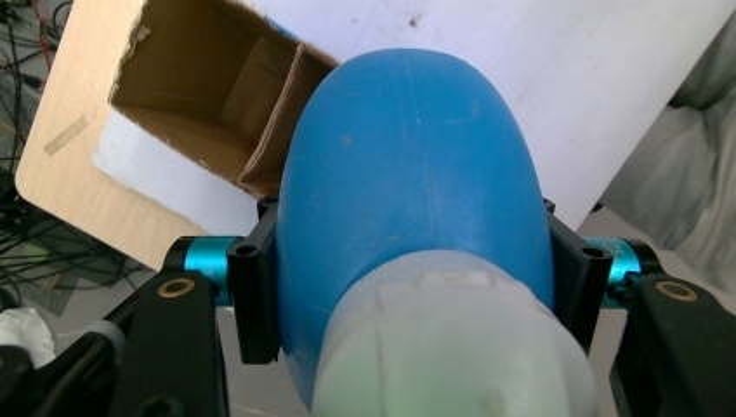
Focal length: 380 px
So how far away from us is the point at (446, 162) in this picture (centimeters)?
7.7 centimeters
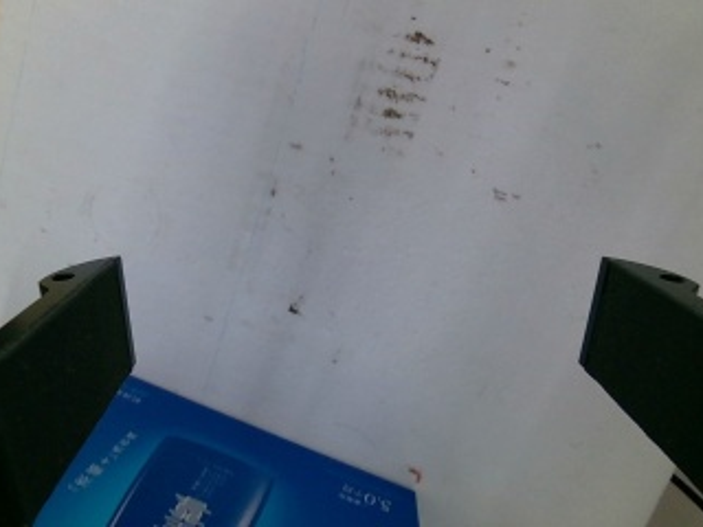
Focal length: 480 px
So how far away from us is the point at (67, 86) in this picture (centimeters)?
29.3 centimeters
